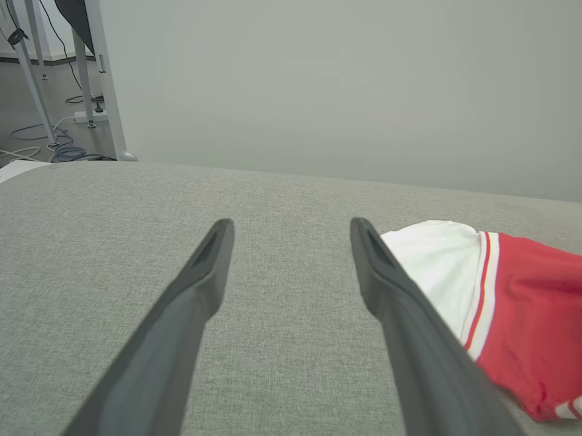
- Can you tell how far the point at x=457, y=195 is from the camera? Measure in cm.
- It's about 45.0 centimeters away.
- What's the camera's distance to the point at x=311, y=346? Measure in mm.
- I'd estimate 212 millimeters.
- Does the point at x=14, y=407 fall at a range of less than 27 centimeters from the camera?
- yes
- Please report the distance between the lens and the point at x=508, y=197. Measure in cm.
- Estimated at 47.3 centimeters.
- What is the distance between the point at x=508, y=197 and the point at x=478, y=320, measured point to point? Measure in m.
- Roughly 0.329 meters in a straight line.
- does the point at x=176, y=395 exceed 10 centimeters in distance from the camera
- no
